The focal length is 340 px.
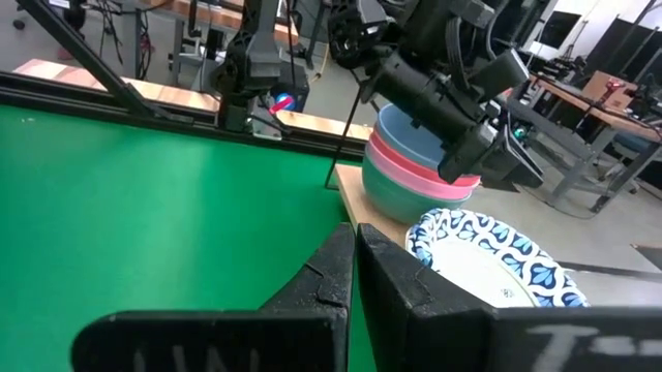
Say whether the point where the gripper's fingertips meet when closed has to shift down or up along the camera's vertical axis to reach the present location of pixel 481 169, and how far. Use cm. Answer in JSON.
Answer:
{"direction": "up", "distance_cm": 3.6}

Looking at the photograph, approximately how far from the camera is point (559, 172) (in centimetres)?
307.7

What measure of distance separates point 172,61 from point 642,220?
4240mm

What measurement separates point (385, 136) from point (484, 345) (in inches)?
14.10

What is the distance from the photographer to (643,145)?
8.666 feet

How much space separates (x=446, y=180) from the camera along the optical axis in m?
0.320

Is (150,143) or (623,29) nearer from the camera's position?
(150,143)

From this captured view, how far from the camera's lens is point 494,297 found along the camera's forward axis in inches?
13.65

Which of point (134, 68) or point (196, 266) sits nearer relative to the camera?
point (196, 266)

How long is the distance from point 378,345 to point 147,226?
1.197ft

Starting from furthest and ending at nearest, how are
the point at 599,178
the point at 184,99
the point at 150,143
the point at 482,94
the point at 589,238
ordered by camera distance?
the point at 599,178
the point at 589,238
the point at 184,99
the point at 150,143
the point at 482,94

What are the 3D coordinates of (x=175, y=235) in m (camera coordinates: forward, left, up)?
(0.378, 0.174, -0.053)

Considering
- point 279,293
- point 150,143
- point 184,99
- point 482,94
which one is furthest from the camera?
point 184,99

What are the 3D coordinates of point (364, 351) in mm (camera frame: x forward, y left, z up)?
(328, -34, -160)

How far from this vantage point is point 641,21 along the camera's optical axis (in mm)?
2965

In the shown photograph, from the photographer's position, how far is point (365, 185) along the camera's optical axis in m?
0.441

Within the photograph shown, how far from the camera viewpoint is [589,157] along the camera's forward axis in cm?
260.7

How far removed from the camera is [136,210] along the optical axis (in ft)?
1.284

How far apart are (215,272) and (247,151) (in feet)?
0.851

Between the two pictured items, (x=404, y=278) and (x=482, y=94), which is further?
(x=482, y=94)

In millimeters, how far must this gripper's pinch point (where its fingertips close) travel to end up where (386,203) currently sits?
315

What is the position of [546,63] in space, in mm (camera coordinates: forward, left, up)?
(3232, -2102, 1206)

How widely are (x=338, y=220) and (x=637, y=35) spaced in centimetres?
395.7

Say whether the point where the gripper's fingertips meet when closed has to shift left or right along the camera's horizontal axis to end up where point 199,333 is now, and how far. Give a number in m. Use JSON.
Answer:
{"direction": "left", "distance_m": 0.024}

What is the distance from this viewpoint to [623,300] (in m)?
1.972

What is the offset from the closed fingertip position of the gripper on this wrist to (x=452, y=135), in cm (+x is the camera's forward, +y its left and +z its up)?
(21.6, -10.8, 6.9)

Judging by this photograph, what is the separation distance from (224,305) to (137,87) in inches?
20.06
